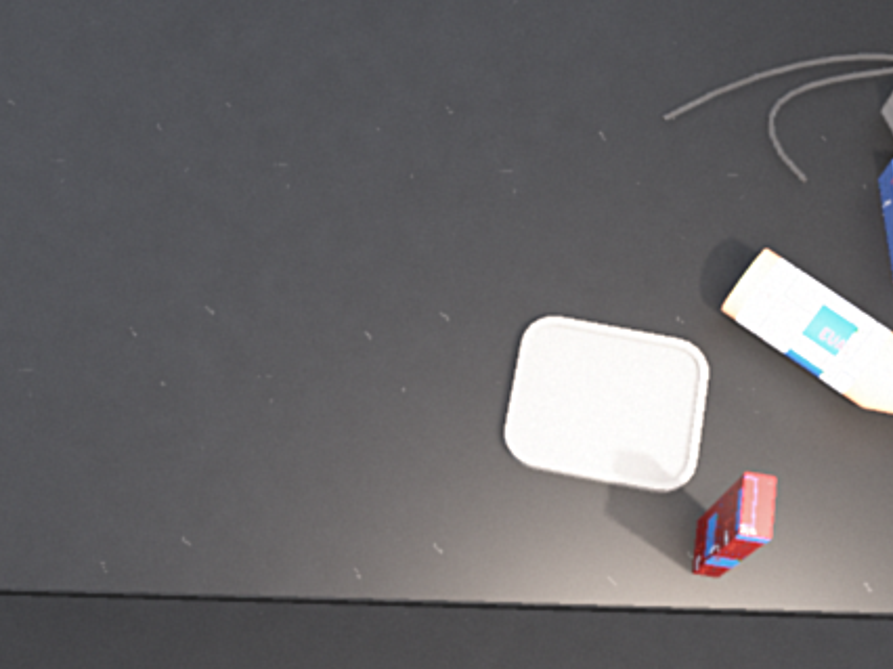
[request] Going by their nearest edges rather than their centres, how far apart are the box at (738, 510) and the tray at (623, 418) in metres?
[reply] Approx. 0.031 m
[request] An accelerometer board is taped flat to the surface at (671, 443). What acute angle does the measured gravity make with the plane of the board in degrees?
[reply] Approx. 90 deg
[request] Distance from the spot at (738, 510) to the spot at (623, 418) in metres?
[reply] Approx. 0.194 m
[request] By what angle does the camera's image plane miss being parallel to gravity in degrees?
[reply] Approx. 68 deg
